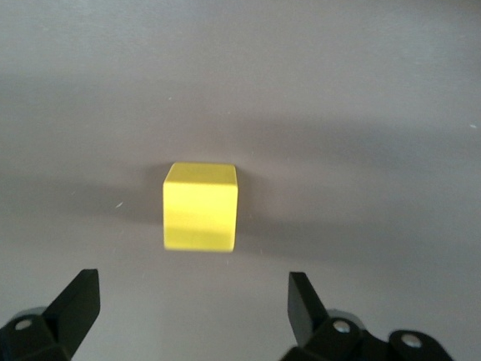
Query: What's the minimum gripper opening that fits around the yellow block?
Result: 5 cm
Query: How far is the yellow block from where the picture was taken?
Result: 21 cm
